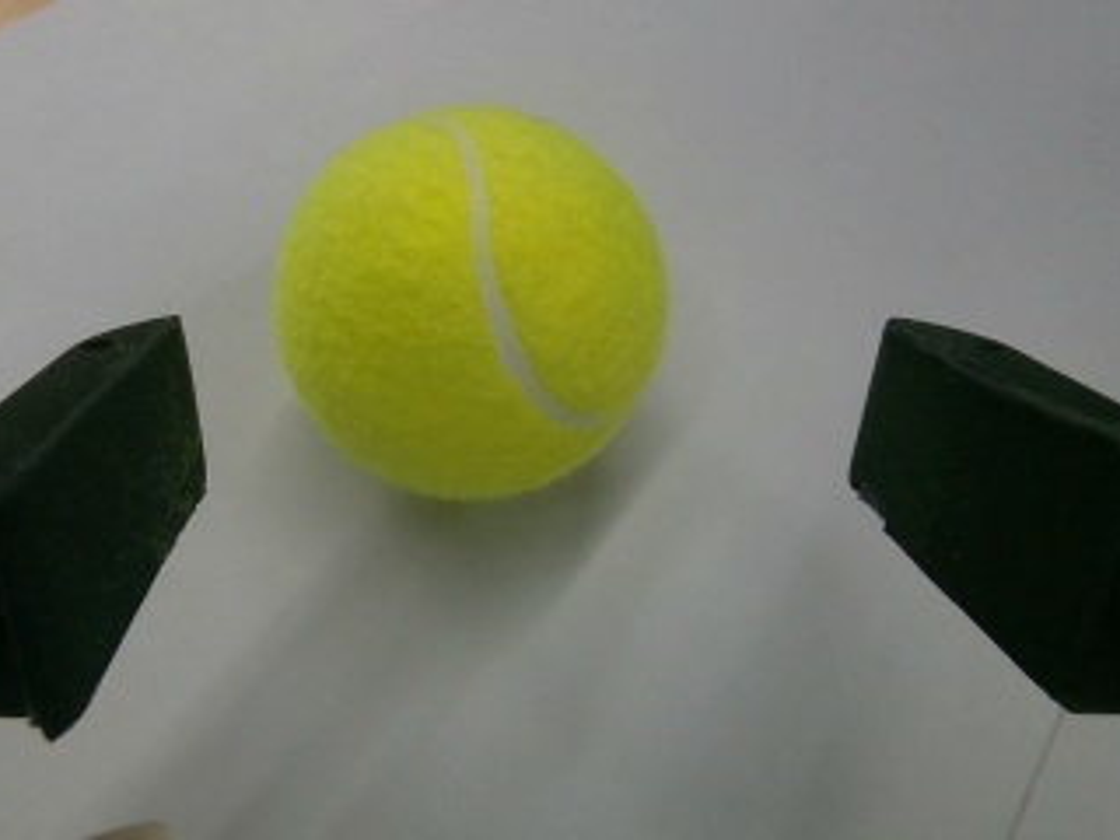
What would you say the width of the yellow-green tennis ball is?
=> about 60 mm
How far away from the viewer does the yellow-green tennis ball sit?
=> about 101 mm
